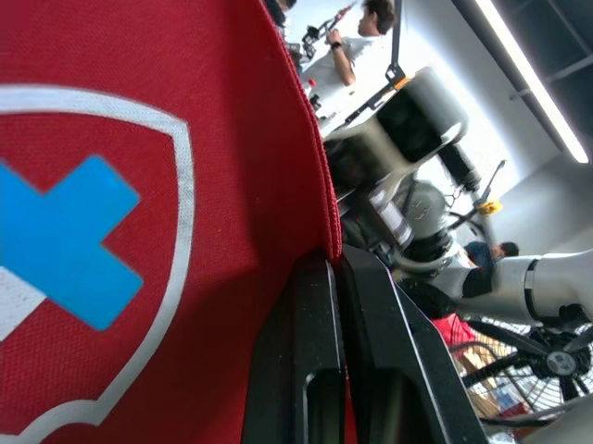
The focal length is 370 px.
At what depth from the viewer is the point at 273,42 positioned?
93 mm

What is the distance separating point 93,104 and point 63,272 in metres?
0.039

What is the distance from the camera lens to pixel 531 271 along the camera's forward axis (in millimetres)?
340

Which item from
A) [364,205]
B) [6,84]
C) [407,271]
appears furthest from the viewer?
[407,271]

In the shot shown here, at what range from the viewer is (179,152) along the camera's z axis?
3.72 inches

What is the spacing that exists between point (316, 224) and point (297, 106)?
3.0 cm

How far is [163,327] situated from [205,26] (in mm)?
79

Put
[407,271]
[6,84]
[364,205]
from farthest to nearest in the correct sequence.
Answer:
[407,271]
[364,205]
[6,84]

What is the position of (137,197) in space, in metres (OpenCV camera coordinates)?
(-0.039, -0.007, 0.089)

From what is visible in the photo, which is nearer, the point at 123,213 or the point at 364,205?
the point at 123,213

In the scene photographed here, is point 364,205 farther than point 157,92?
Yes

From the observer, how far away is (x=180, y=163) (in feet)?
0.311

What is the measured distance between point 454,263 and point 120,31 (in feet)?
1.249

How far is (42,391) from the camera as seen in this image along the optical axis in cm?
8.1

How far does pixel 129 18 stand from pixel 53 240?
0.055 m

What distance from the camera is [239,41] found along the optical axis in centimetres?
9.6

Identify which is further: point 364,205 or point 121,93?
point 364,205

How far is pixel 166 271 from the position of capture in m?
0.093

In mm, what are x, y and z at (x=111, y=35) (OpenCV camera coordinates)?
(-44, -45, 85)

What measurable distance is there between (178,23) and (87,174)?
44 mm

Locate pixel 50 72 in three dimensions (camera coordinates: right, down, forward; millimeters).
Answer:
(-55, -34, 79)

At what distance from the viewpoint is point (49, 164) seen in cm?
7.8

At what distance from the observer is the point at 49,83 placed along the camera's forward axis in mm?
79
